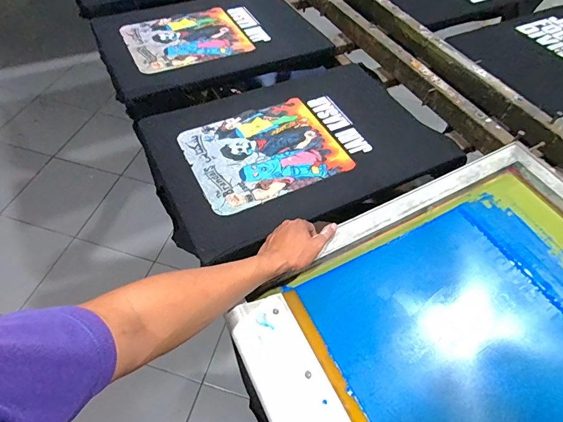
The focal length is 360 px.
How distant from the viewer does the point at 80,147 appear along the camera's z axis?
202.7cm

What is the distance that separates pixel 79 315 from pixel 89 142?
2.039 metres

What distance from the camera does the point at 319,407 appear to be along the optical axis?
0.473m

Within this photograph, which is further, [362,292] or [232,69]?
[232,69]

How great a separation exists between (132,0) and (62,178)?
110.3 cm

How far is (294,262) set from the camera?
1.834 ft

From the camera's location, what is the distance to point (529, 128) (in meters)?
0.867

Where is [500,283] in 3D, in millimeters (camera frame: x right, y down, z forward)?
(361, 120, 600)

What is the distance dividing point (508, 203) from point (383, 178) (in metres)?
0.235

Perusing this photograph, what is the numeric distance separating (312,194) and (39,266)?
58.77 inches

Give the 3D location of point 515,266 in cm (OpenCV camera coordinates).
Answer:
(39.7, 9.3, 61.7)

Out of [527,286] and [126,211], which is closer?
[527,286]

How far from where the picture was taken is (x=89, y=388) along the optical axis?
10.70 inches

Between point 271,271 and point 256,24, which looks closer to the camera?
point 271,271

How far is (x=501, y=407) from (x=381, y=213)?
33.1 centimetres

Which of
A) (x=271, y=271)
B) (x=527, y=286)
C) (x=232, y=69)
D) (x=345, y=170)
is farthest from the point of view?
(x=232, y=69)

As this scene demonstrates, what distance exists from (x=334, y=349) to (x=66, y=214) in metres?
1.671

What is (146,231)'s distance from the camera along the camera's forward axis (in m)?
1.743

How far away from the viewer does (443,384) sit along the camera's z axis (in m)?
0.523

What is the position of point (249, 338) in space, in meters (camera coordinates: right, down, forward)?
(-0.045, 0.178, 0.505)

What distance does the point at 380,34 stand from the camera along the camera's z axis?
1059 millimetres

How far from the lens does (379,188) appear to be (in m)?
0.738

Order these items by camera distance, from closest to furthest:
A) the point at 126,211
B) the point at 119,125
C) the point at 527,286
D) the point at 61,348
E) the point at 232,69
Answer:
the point at 61,348 < the point at 527,286 < the point at 232,69 < the point at 126,211 < the point at 119,125
